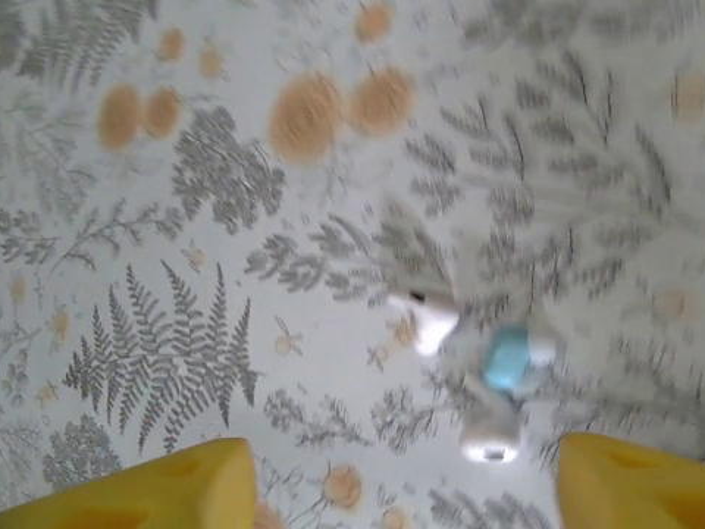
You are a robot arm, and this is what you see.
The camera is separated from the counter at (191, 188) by 309 mm.
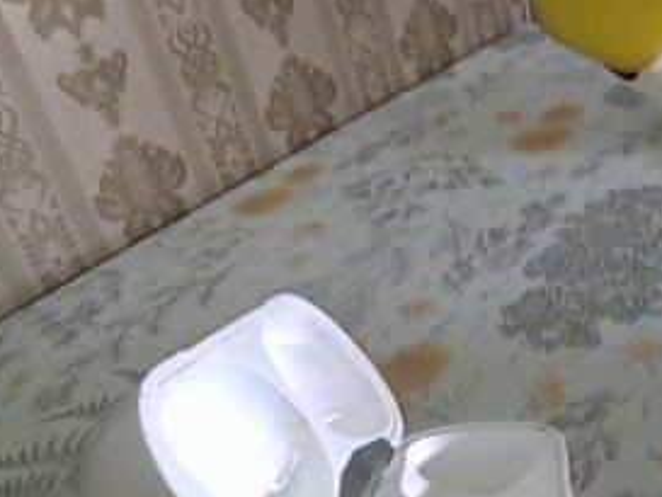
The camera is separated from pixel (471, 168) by 580 mm.
